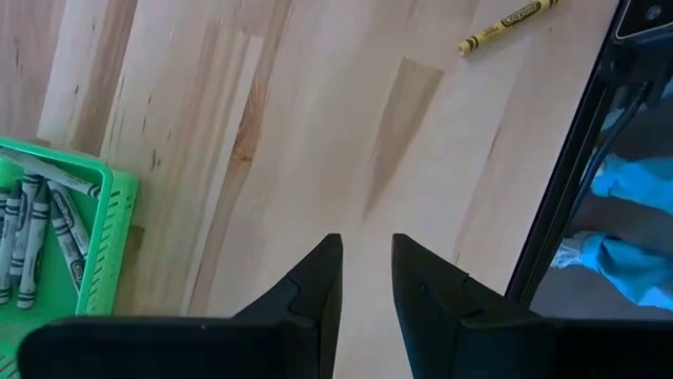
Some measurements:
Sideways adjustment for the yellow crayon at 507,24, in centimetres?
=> 10.4 centimetres right
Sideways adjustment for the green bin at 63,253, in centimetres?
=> 20.3 centimetres left
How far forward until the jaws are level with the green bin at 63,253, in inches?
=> 4.3 inches
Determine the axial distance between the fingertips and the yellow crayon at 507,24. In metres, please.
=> 0.159 metres
